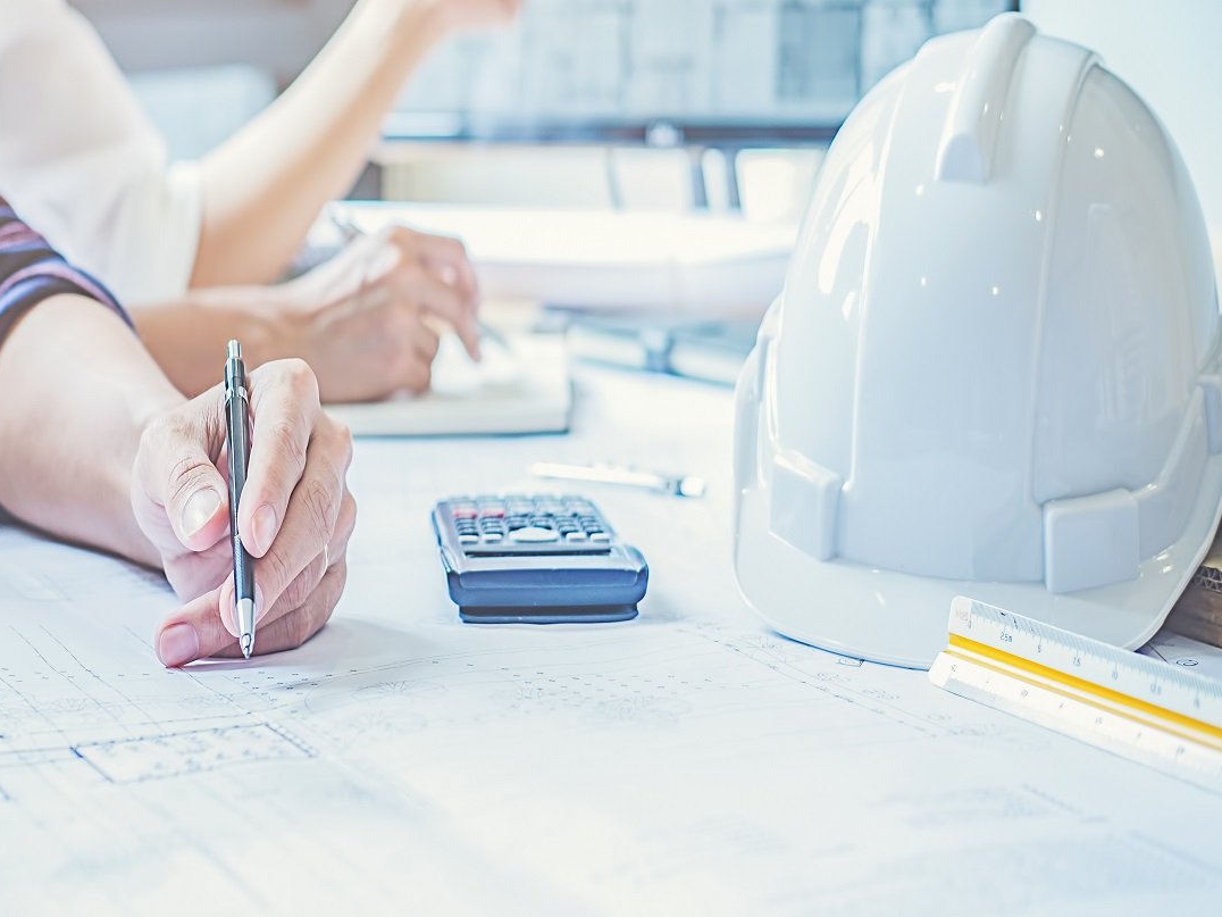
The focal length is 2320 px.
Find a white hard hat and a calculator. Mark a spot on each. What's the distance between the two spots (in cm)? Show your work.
White hard hat: pixel (990, 364), depth ≈ 90.3 cm
Calculator: pixel (536, 561), depth ≈ 97.6 cm
Gap across the image ≈ 19.1 cm
Depth gap = 97.6 - 90.3 = 7.3 cm
Distance = √(gap across the image² + depth gap²) = √(19.1² + 7.3²) = 20.4 cm
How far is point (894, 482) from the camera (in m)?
0.930
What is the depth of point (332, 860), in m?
0.743
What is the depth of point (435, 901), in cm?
72.1
